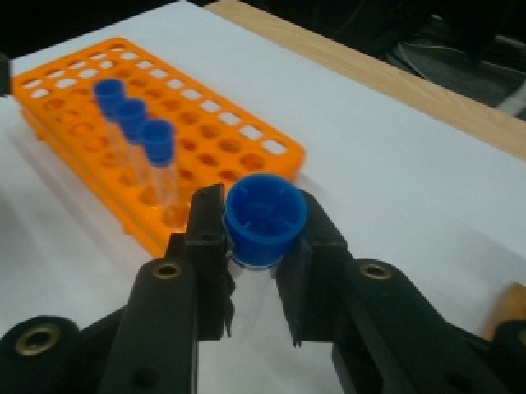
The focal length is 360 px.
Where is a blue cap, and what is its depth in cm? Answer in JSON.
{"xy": [265, 202], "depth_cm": 8.7}
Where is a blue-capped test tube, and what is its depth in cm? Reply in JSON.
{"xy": [158, 130], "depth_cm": 16.0}
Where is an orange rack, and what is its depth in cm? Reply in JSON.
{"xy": [230, 146], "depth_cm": 26.1}
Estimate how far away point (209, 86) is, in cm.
38.9
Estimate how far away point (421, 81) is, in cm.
42.8
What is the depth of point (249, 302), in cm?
10.5
